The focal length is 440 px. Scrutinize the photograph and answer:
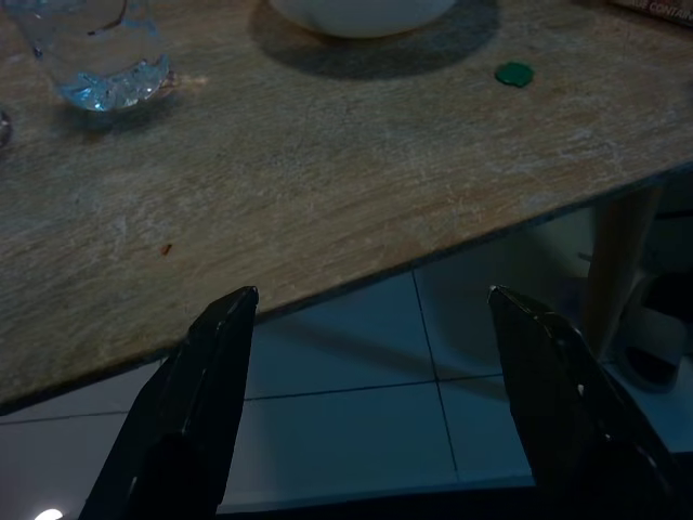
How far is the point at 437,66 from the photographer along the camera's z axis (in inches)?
8.28

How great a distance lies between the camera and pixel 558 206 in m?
0.158

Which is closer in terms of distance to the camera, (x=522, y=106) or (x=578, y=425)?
(x=578, y=425)

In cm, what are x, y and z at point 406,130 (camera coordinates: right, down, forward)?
(2.5, -5.5, 18.6)

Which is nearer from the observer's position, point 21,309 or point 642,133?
point 21,309

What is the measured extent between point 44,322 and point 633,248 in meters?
0.446

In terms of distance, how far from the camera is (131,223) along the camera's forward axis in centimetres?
16.2

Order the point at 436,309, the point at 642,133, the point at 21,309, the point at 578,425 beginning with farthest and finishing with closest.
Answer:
1. the point at 436,309
2. the point at 642,133
3. the point at 21,309
4. the point at 578,425

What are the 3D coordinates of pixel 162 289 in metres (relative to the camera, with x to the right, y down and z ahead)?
(-0.062, 0.010, 0.145)

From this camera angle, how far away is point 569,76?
0.201 m

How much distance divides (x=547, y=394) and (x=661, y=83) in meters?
0.186

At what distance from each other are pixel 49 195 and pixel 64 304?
0.056 meters

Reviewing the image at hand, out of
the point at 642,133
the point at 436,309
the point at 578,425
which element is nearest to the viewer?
the point at 578,425

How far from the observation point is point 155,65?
0.203 meters

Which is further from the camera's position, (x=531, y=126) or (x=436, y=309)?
(x=436, y=309)

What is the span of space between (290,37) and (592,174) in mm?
164

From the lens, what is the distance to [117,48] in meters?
0.187

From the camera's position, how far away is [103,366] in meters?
0.130

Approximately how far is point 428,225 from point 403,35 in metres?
0.125

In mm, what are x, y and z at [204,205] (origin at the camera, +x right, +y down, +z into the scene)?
(-55, -21, 166)

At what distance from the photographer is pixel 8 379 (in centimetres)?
12.9

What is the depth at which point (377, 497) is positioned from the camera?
65.5cm

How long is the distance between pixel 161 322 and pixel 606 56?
0.227m
